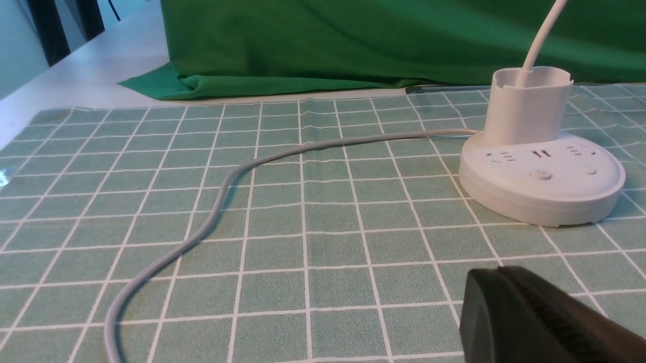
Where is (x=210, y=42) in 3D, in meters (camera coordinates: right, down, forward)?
(-0.155, -0.196, 0.616)

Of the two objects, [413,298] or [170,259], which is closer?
[413,298]

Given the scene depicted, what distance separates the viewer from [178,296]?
0.32 metres

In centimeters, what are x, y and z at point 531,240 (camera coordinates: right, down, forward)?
(16.2, 4.2, 35.9)

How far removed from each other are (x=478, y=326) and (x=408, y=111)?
480mm

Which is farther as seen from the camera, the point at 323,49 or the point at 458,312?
the point at 323,49

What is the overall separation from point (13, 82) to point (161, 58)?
0.47 m

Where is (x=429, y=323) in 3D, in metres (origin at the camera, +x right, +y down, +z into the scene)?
(0.067, 0.088, 0.293)

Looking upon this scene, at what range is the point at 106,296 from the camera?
0.32 metres

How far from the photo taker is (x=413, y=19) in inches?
23.13

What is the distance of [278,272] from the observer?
13.24 inches

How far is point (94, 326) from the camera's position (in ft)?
0.98

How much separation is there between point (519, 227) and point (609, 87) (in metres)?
0.36

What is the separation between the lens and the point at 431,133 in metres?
0.50

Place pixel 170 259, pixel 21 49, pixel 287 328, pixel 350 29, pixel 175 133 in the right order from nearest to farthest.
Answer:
pixel 287 328 < pixel 170 259 < pixel 175 133 < pixel 350 29 < pixel 21 49

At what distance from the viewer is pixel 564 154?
0.41 meters

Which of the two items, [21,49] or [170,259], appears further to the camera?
[21,49]

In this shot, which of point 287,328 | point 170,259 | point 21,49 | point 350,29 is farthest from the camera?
point 21,49

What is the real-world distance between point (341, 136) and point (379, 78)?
0.533ft

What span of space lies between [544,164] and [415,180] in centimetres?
11.0

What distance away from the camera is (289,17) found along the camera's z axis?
1.978 feet

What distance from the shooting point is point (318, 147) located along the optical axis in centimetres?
49.1

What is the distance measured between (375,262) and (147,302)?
0.16 meters
